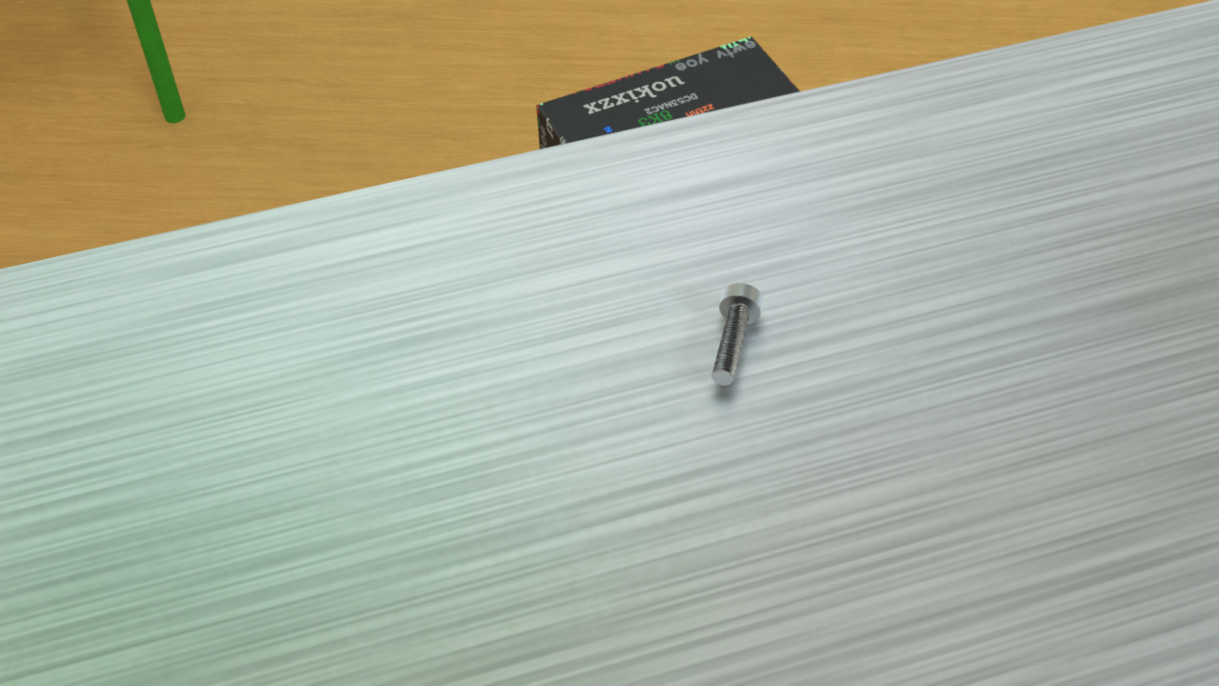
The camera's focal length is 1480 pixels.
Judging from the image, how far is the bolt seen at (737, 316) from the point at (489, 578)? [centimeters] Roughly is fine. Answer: 7cm.
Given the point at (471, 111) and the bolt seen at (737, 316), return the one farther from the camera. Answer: The point at (471, 111).
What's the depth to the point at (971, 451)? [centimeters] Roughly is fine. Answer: 25cm.
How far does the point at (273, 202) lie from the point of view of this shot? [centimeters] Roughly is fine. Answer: 190cm.
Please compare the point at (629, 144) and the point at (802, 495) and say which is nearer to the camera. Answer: The point at (802, 495).
